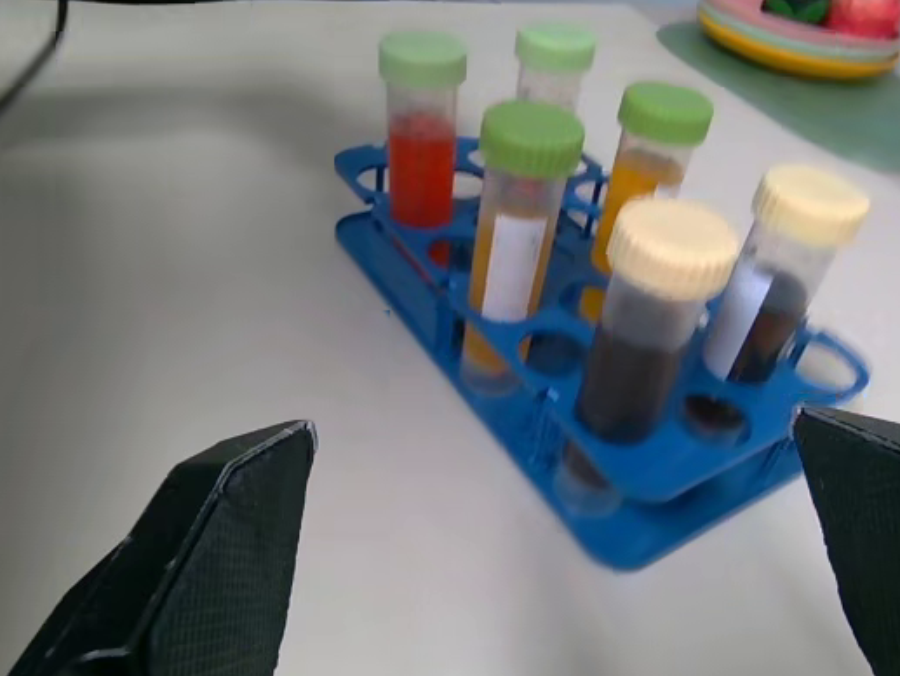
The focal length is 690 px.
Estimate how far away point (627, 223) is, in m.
0.184
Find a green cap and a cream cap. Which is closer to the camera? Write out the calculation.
Green cap: at (530, 140), depth ≈ 21.4 cm
Cream cap: at (672, 246), depth ≈ 17.7 cm
Compare the depths: 17.7 < 21.4
Closer to the camera: cream cap
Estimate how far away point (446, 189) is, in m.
0.297
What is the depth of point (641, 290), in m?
0.184
